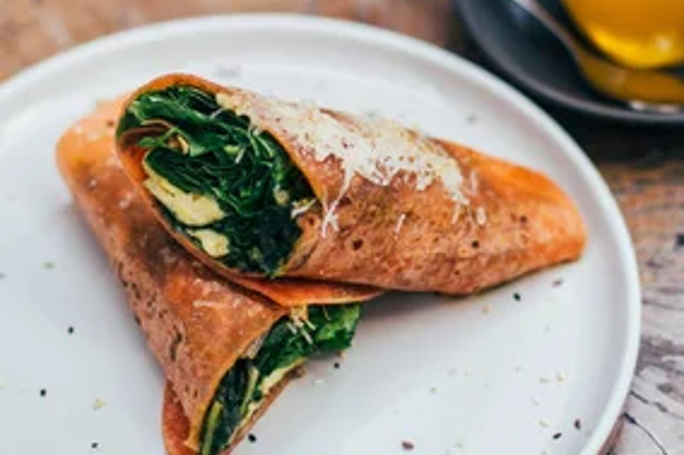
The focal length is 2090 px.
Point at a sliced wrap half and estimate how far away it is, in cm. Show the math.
Location: (335, 196)
Endpoints: (119, 143), (581, 249)
Span in pixels = sqrt((581 - 119)^2 + (249 - 143)^2) = 474 px
True span ≈ 14.7 cm
Distance from the camera = focal length * true span / span in pixels = 2090 * 14.7 / 474 = 64.8 cm
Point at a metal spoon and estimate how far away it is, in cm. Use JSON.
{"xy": [584, 58], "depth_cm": 75.5}
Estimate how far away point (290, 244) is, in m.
0.64
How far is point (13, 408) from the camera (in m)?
0.65
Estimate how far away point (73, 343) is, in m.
0.67
